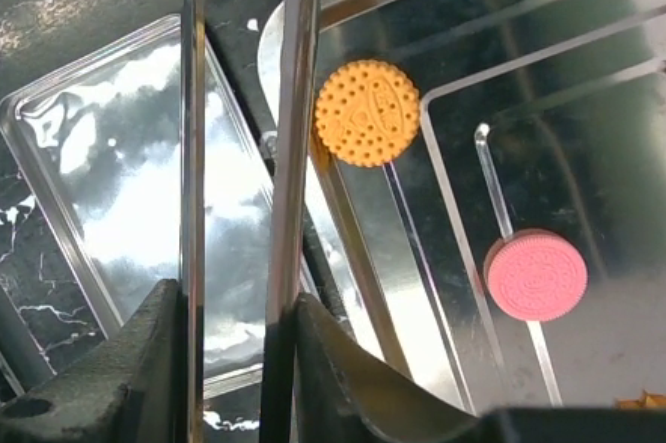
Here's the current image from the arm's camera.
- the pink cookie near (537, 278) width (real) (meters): 0.045
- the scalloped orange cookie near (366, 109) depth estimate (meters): 0.271
